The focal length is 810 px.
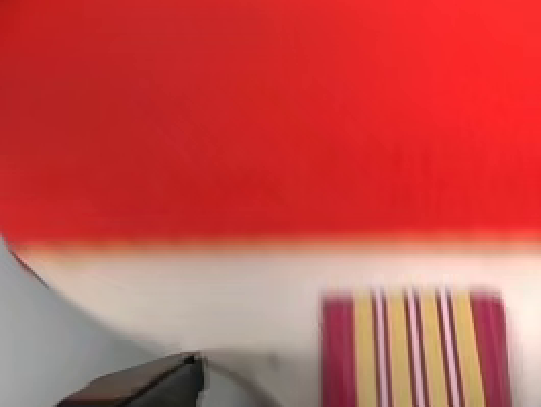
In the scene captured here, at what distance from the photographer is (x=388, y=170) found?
11.4 cm

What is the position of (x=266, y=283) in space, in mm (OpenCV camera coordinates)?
(0, 11, 108)

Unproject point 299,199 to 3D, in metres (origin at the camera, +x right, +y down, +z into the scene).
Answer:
(0.004, 0.000, 0.113)

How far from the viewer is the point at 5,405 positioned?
12.3 centimetres

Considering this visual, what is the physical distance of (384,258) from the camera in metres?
0.108

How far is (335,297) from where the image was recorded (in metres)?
0.105

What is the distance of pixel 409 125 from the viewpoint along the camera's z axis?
4.61 inches

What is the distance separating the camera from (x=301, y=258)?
0.109 meters

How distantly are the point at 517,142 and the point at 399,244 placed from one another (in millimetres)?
24

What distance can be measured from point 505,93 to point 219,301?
52 millimetres

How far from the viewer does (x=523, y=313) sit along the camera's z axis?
0.341ft

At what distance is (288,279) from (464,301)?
0.024m

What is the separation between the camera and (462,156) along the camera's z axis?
11.5 cm

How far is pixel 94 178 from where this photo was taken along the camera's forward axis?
0.116 m

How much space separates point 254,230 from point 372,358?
0.025 metres

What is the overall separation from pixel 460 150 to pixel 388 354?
1.33 inches

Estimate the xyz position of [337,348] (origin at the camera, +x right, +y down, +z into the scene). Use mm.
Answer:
(9, 18, 100)
